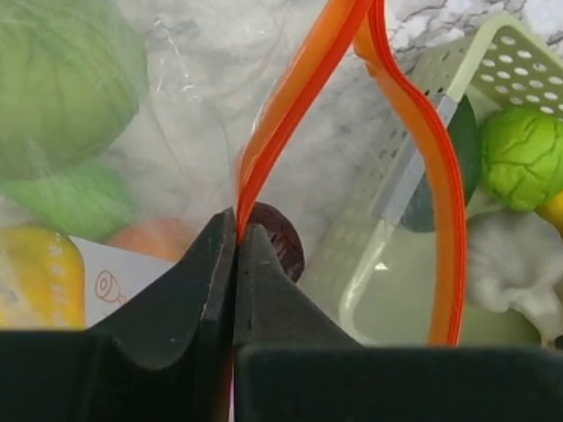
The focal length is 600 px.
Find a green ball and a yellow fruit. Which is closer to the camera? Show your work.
Green ball: pixel (531, 149), depth ~ 38.7 cm
Yellow fruit: pixel (22, 278), depth ~ 30.2 cm
Comparison: 30.2 < 38.7
Closer to the camera: yellow fruit
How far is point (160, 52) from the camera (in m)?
0.360
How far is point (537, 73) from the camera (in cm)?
37.3
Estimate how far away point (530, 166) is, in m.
0.386
